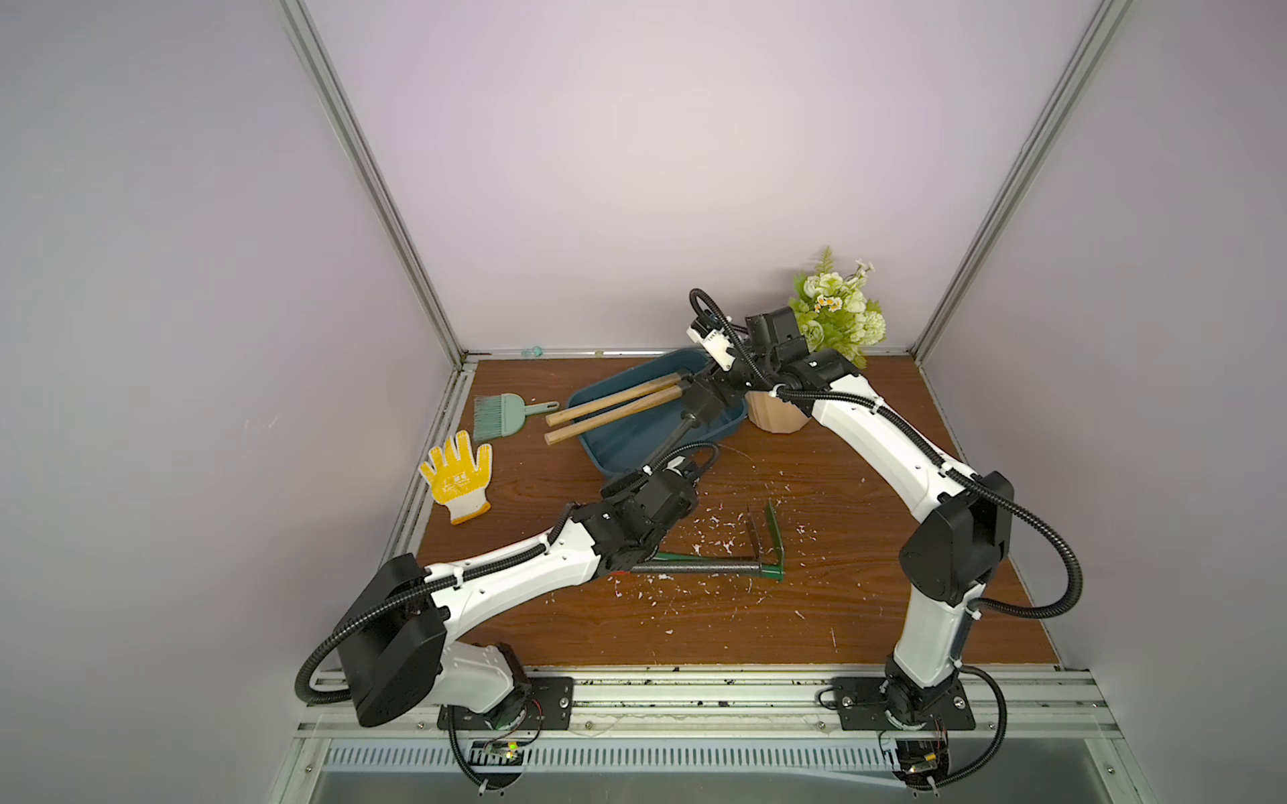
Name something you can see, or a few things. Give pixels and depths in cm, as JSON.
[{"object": "aluminium front rail frame", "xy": [612, 706], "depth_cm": 76.5}, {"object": "yellow white work glove", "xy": [460, 483], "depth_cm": 100.4}]
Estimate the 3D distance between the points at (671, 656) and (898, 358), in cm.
90.5
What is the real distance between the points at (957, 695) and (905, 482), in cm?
47.9
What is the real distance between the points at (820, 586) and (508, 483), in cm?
63.7
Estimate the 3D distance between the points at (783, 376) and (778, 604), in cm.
44.8
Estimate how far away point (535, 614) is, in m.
0.843
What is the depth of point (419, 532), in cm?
95.8
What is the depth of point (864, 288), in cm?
87.6
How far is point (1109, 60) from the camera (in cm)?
74.1
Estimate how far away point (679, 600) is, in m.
0.849
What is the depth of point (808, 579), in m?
0.873
